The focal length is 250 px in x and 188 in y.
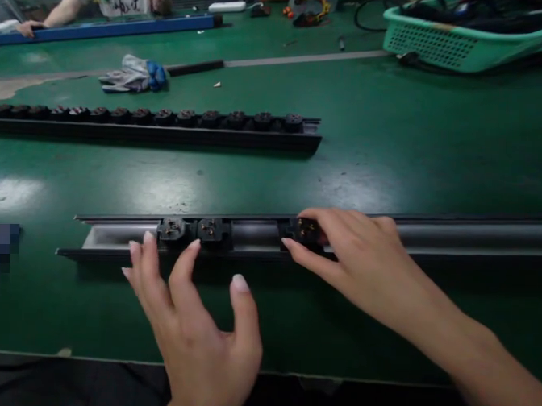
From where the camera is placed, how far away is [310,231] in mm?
265

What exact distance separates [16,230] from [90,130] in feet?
0.81

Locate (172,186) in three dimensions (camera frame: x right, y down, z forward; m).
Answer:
(-0.149, -0.033, 0.360)

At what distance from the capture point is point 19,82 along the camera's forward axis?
0.55 m

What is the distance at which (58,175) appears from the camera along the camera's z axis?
0.34 m

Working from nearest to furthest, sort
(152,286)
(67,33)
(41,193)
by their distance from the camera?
(152,286) → (41,193) → (67,33)

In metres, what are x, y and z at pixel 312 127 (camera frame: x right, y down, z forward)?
(0.066, -0.171, 0.439)

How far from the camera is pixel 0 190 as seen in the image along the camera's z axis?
1.023ft

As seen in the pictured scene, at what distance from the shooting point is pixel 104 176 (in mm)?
358

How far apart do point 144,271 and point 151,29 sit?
3.672 feet

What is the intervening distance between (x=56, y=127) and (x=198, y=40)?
70.9 cm

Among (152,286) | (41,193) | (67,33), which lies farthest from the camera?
(67,33)

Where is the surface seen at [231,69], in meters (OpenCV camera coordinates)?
(-0.102, -0.472, 0.622)

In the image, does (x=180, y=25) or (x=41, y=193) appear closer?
(x=41, y=193)

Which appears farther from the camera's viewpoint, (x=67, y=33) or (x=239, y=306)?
(x=67, y=33)

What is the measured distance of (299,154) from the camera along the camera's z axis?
0.42 metres

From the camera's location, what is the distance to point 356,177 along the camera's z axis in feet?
1.34

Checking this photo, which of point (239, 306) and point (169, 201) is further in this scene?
point (169, 201)

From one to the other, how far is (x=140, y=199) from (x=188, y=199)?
71mm

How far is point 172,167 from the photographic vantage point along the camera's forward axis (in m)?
0.38

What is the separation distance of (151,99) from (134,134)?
0.664 ft

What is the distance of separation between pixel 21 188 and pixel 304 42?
894 mm

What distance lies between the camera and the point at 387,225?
0.860ft
